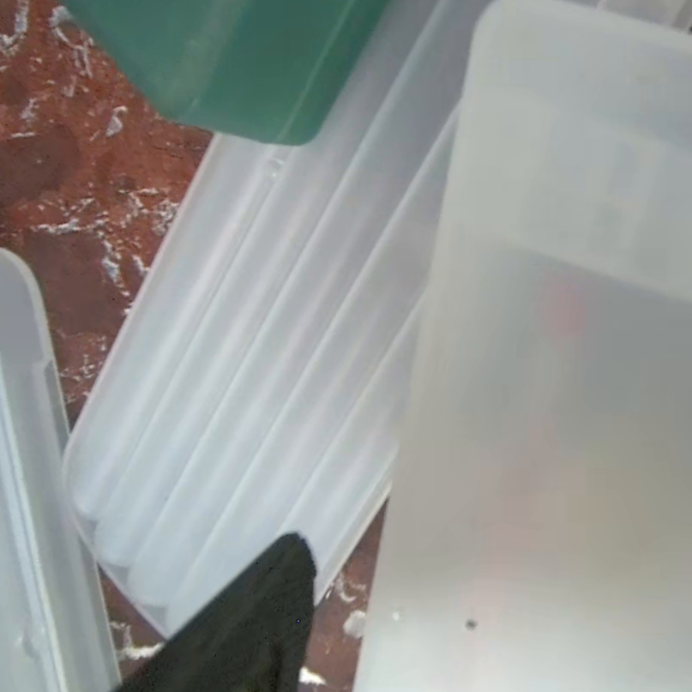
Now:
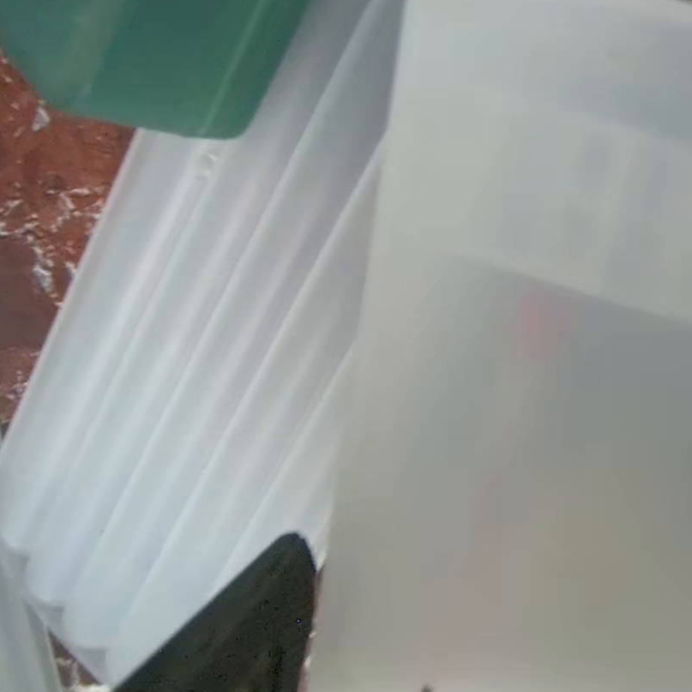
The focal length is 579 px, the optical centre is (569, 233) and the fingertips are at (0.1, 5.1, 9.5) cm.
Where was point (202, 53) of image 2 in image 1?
[289, 72]
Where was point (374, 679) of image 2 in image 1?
[428, 614]
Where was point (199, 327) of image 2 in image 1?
[264, 311]
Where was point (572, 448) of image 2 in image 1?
[602, 413]
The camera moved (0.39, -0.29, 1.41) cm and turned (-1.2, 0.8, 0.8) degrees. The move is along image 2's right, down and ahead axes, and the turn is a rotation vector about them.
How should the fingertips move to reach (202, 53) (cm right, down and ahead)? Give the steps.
In image 1: (289, 72)
Lens distortion: small
With the camera's turn undone = (289, 72) rotated by (1.2, -0.8, -0.8) degrees = (275, 62)
Shift in x = 275 − 202 = 73 px
Pixels from centre = 275 − 569 = -294 px
Depth = (focal length × move right − pixels from centre × move ahead) / shift = (579 × 0.39 − (-294) × 1.41) / 73 = (225.81 − (-414.54)) / 73 = 640.35 / 73 = 8.8 cm
Right of the camera ≈ -5.6 cm
Down from the camera ≈ -2.5 cm
From the fingertips = (right, down, depth) − fingertips = (-5.6, -2.5, 8.8) − (0.1, 5.1, 9.5) = (-5.7, -7.6, -0.7) cm
Between the fingers? no
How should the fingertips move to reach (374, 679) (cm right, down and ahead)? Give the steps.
In image 1: (428, 614)
Lens distortion: small
With the camera's turn undone = (428, 614) rotated by (1.2, -0.8, -0.8) degrees = (427, 600)
Shift in y = 600 − 679 = -79 px
Pixels from centre = 600 − 233 = 367 px
Depth = (focal length × move down − pixels from centre × move ahead) / shift = (579 × (-0.29) − 367 × 1.41) / (-79) = (-167.91 − 517.47) / (-79) = -685.38 / (-79) = 8.7 cm
Right of the camera ≈ -2.9 cm
Down from the camera ≈ 6.2 cm
From the fingertips = (right, down, depth) − fingertips = (-2.9, 6.2, 8.7) − (0.1, 5.1, 9.5) = (-3.0, 1.1, -0.8) cm
Between the fingers? maybe
